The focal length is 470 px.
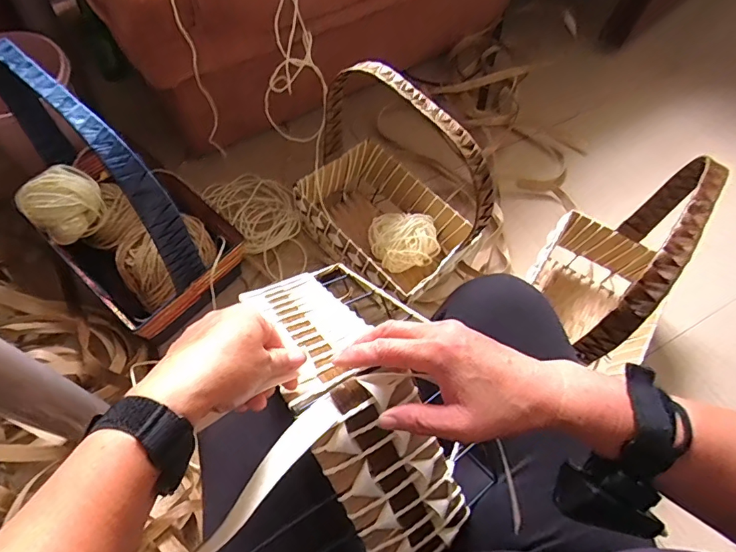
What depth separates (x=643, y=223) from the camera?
40.11 inches

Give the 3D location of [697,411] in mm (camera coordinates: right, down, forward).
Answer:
(218, 91, 337)

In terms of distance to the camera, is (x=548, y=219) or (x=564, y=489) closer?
(x=564, y=489)

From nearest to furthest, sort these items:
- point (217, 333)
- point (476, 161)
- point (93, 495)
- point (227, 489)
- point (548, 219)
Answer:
point (93, 495)
point (217, 333)
point (227, 489)
point (476, 161)
point (548, 219)

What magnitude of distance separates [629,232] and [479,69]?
0.74 metres

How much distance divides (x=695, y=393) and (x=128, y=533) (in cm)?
132.5

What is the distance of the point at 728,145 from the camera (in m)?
1.29

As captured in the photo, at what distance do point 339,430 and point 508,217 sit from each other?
3.065 feet

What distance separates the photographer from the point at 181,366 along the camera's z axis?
26.6cm

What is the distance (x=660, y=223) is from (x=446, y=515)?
75.9 centimetres

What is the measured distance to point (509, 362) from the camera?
13.22 inches

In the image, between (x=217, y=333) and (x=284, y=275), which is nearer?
(x=217, y=333)

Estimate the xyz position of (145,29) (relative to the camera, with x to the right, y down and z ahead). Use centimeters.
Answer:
(-38.2, -42.2, 76.3)

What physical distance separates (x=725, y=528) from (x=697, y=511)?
0.02 m

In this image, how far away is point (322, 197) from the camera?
1.03 m

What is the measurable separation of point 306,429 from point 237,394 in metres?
0.09

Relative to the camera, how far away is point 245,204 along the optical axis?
1096mm

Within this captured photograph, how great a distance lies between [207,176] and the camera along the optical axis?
1.20 metres

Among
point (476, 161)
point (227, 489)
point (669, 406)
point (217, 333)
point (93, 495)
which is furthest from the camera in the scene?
point (476, 161)

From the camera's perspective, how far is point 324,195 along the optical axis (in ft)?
3.46

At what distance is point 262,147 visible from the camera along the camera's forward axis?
3.957 ft

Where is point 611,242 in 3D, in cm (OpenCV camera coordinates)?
(51.9, -7.2, 106.7)

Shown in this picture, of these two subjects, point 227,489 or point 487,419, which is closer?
point 487,419
